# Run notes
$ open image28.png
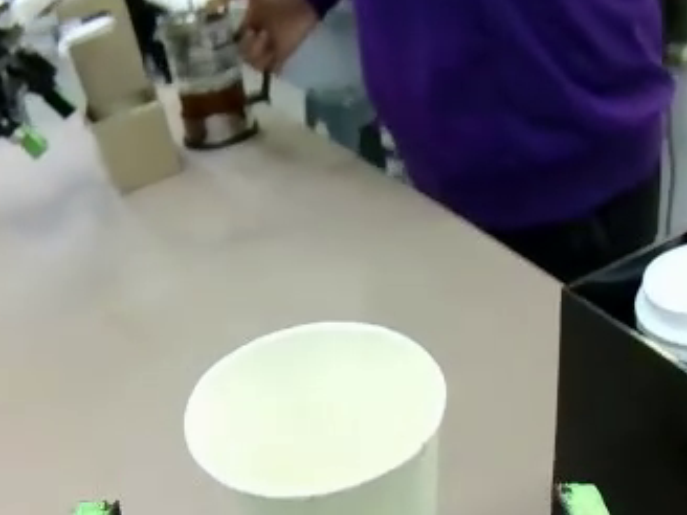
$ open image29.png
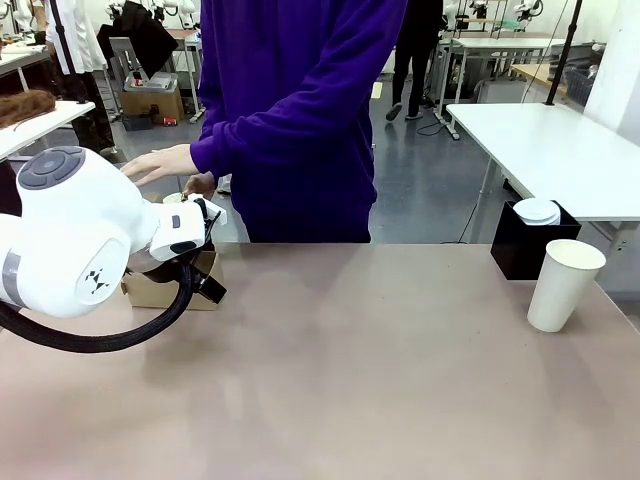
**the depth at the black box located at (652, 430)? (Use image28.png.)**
29.3 cm.

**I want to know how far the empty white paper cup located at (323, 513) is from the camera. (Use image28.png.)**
The depth is 22.0 cm.

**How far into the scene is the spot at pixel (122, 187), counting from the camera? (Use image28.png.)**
Roughly 86.9 cm from the viewpoint.

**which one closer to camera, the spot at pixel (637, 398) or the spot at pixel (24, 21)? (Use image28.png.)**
That's the spot at pixel (637, 398).

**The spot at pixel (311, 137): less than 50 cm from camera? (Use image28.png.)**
Nope.

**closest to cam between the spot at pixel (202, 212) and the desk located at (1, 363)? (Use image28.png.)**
the desk located at (1, 363)

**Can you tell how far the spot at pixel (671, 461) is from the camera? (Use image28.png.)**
Approximately 28.7 cm.

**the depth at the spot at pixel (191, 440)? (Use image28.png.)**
24.4 cm from the camera.

